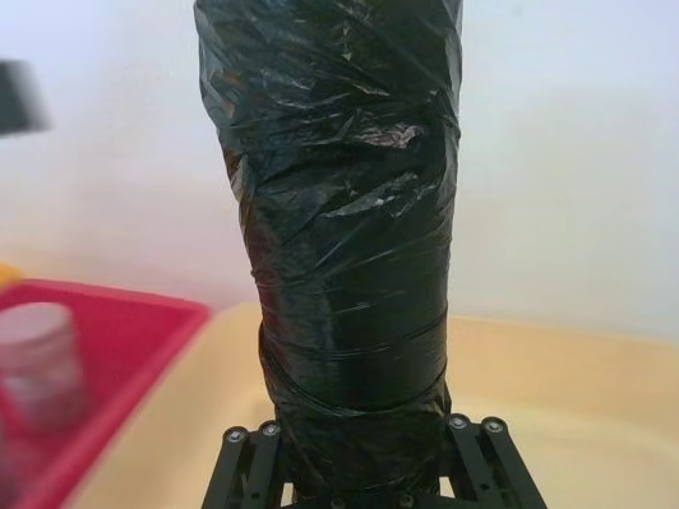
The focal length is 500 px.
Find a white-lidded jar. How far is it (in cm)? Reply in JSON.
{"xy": [28, 339], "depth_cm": 31.5}
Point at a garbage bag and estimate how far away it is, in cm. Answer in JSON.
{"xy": [332, 72], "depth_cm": 8.9}
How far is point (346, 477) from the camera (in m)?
0.133
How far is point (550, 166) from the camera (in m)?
0.352
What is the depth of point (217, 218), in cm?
42.3
